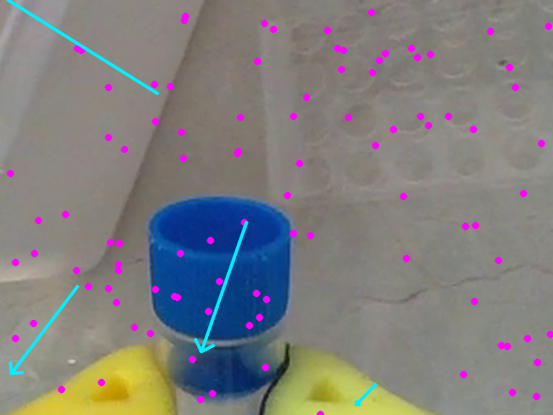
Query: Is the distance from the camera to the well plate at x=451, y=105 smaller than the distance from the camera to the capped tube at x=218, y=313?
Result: No
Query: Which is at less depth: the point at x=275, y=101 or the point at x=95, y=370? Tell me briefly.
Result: The point at x=95, y=370, it seems.
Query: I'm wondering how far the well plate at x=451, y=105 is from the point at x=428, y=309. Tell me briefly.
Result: 3.3 inches or so.
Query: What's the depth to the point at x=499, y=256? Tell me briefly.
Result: The depth is 11.8 inches.
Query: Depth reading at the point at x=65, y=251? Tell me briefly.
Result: 12.3 inches, roughly.
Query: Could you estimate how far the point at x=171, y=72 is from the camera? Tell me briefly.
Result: Around 13.4 inches.
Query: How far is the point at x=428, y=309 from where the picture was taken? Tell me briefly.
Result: I'd say 12.1 inches.
